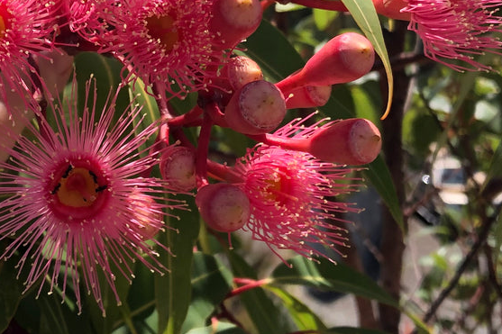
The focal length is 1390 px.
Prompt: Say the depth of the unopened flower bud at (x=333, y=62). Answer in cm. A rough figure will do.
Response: About 57 cm

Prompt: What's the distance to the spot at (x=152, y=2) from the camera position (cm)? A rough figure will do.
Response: About 56 cm

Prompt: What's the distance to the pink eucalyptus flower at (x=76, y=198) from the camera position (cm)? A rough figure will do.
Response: About 60 cm

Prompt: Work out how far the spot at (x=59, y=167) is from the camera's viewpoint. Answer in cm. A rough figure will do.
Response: About 60 cm

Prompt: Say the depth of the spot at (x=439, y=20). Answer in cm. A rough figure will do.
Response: About 61 cm

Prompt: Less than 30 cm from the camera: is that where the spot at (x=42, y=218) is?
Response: No

